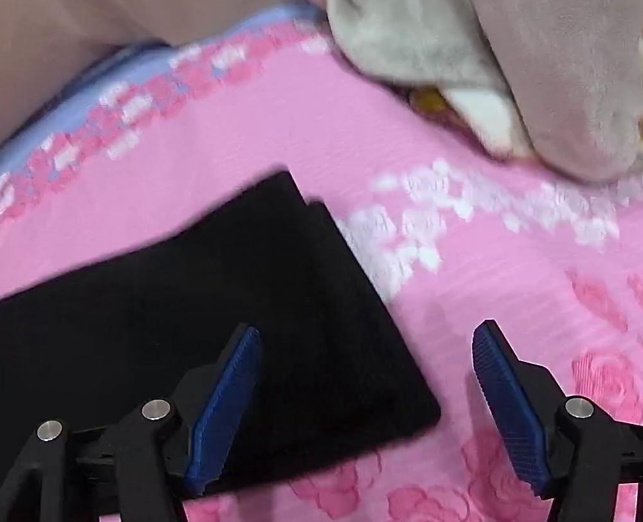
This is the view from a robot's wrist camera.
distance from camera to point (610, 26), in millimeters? 131
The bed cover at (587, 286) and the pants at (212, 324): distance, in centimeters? 16.4
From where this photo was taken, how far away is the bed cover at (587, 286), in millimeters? 150
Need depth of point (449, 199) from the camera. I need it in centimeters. 18.1
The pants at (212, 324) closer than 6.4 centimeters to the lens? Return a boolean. false
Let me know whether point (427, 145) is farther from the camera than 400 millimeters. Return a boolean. false
